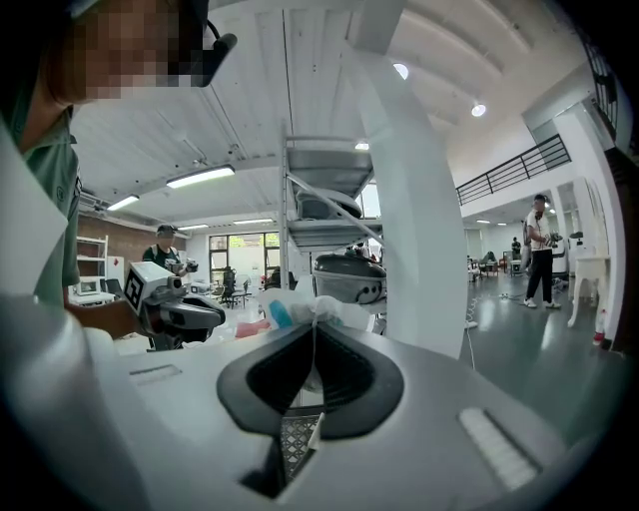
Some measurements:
distant one of the spot at pixel 403,257, the spot at pixel 386,206 - The spot at pixel 386,206
distant one of the spot at pixel 350,168, the spot at pixel 437,337 - The spot at pixel 350,168
distant one of the spot at pixel 293,258, the spot at pixel 387,336 - The spot at pixel 293,258
the spot at pixel 373,141 distance from lens - 23.9 in
estimated 3D distance, the spot at pixel 386,206 to the spot at pixel 373,141 - 13.5 in
